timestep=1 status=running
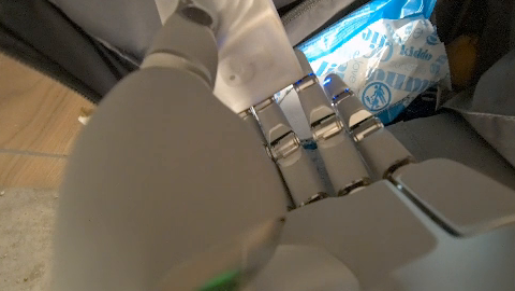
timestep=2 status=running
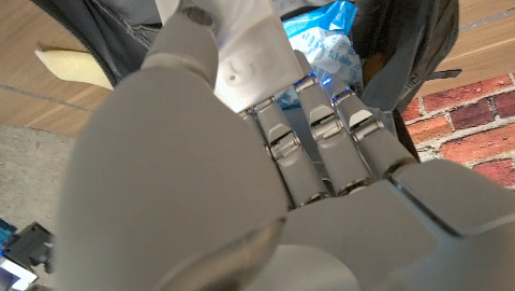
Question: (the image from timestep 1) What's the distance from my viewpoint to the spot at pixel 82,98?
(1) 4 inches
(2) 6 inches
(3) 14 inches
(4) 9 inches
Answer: 3

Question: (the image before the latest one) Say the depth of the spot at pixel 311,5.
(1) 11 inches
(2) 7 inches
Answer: 2

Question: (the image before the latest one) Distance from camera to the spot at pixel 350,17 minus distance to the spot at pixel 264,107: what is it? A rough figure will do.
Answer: 2 inches

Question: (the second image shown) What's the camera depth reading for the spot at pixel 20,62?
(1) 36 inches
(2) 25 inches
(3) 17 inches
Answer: 3

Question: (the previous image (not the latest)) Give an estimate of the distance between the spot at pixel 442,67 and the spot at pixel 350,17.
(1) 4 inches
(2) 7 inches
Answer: 1

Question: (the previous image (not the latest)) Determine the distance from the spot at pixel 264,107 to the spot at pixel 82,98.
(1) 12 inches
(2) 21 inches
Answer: 1

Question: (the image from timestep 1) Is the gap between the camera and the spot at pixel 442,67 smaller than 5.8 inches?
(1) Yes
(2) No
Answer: 2

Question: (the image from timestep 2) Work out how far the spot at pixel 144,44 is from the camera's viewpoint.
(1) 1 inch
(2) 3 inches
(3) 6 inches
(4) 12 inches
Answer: 4

